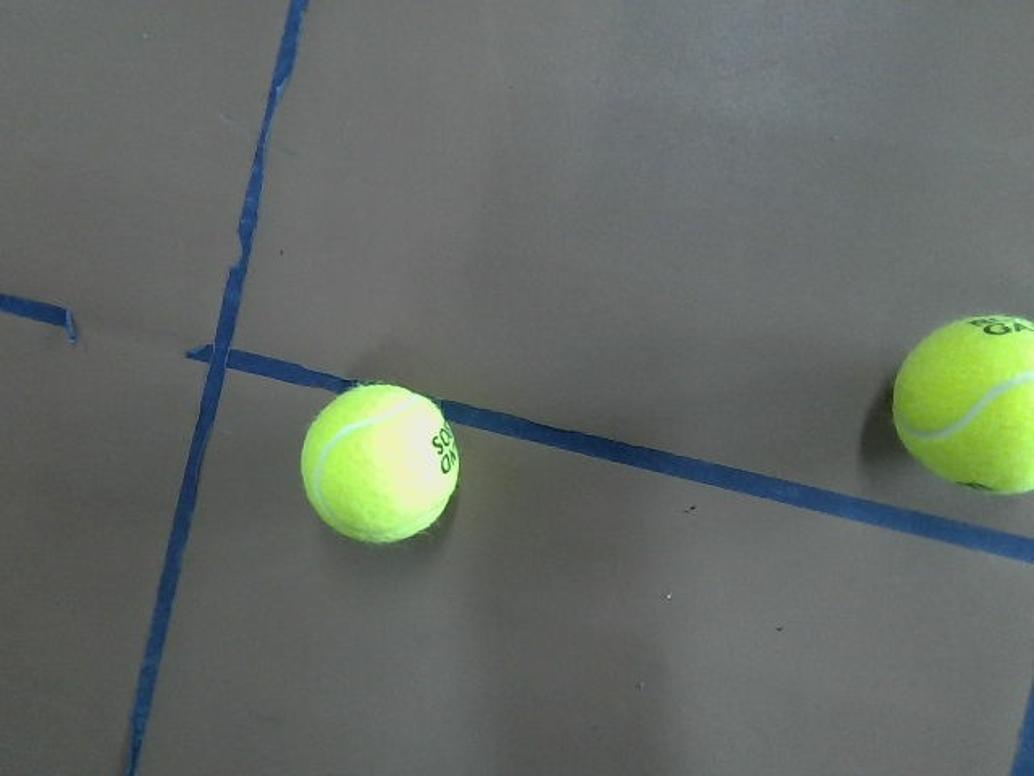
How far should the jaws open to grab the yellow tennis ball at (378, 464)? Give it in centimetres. about 6.5cm
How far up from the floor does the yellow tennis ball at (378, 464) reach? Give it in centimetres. about 6.5cm
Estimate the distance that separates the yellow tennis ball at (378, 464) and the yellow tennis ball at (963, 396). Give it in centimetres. about 22.0cm
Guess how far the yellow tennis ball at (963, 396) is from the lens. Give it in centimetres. about 26.8cm
